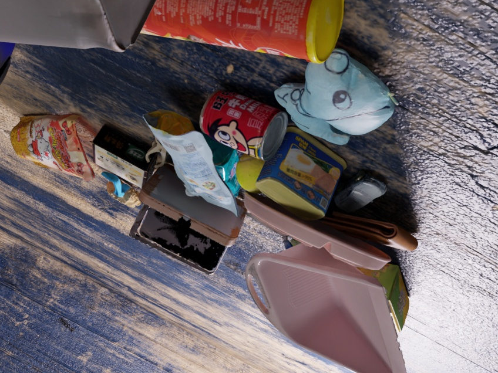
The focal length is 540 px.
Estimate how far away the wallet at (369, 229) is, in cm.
77.2
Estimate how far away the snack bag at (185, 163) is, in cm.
77.1
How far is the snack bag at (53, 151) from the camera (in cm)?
105.4
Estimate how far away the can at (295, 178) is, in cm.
70.8
